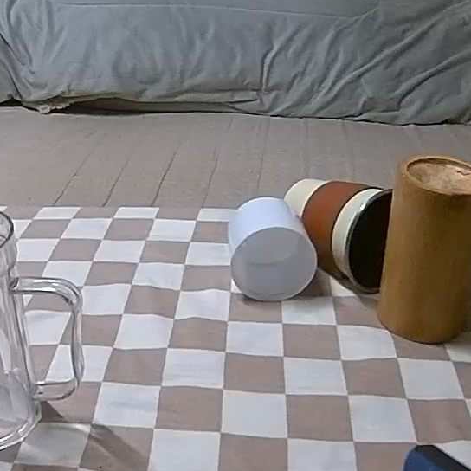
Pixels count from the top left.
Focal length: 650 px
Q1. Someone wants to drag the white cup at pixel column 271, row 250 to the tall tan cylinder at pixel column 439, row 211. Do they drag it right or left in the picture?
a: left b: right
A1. b

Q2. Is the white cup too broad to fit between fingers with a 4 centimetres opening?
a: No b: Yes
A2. b

